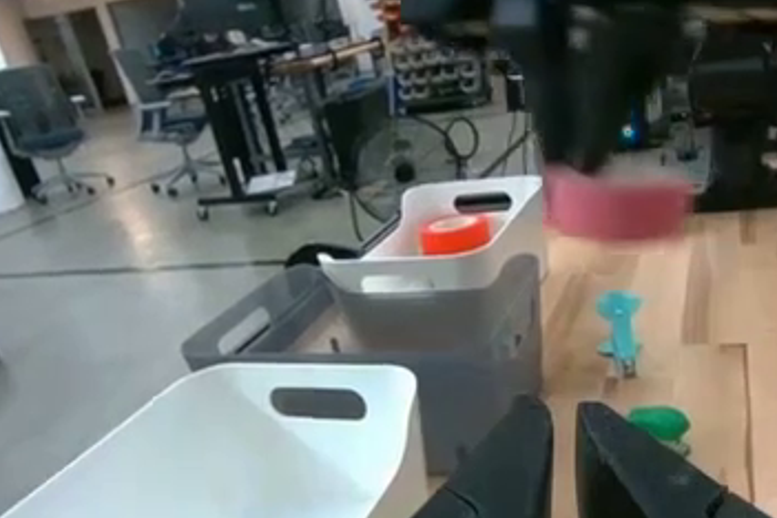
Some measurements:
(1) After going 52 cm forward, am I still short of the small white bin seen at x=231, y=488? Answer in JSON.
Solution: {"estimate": false}
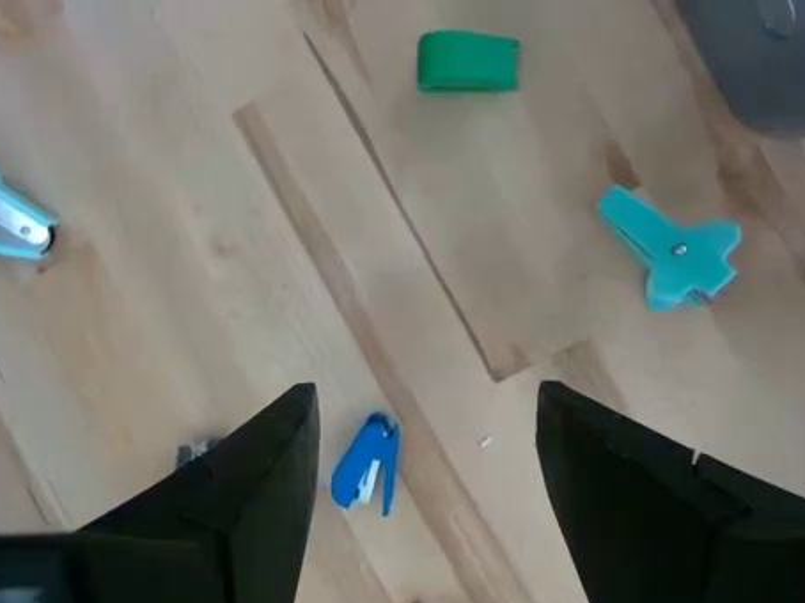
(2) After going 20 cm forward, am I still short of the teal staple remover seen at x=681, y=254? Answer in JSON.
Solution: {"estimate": false}
